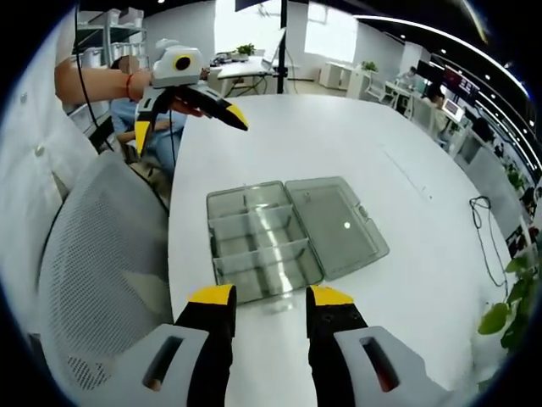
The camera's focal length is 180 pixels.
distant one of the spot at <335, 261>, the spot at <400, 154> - The spot at <400, 154>
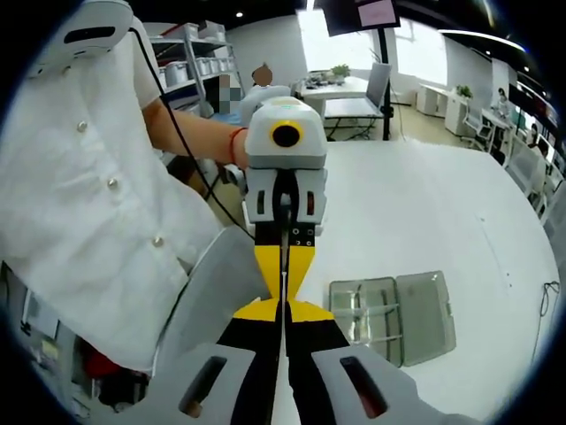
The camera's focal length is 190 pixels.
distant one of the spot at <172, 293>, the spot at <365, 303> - The spot at <365, 303>
